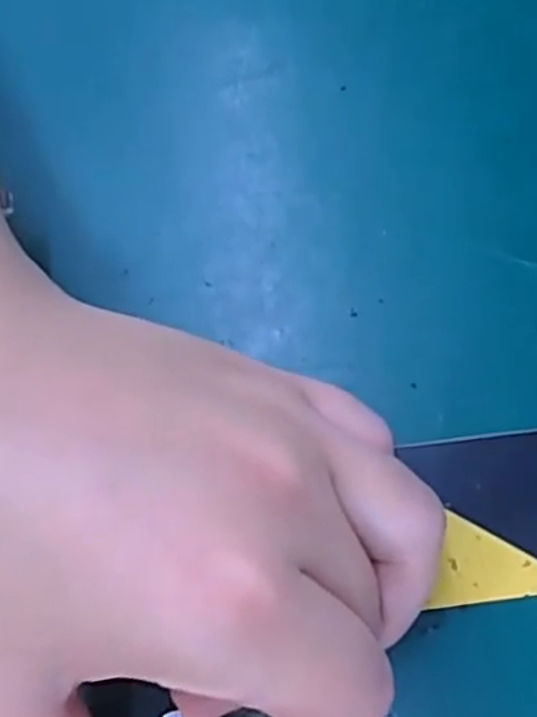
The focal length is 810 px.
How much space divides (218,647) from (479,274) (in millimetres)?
120

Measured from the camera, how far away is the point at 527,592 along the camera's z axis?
191 mm

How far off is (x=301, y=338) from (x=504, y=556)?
74 millimetres

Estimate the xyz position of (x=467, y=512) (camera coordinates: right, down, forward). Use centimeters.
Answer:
(5.0, 3.8, 19.7)

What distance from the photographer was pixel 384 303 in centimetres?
21.0

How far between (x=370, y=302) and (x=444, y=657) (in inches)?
3.50

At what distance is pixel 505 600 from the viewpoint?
19.2 centimetres

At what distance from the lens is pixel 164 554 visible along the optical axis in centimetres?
13.4

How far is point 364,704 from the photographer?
149 millimetres

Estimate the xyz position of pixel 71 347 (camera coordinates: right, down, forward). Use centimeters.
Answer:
(-3.7, -0.2, 16.3)

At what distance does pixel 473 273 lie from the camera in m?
0.21

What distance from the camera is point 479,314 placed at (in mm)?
206

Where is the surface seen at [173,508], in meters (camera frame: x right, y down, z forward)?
(-0.015, 0.024, 0.137)

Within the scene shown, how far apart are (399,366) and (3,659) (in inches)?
4.31

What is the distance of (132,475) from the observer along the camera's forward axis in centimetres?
14.0

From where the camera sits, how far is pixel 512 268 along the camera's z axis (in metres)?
0.21
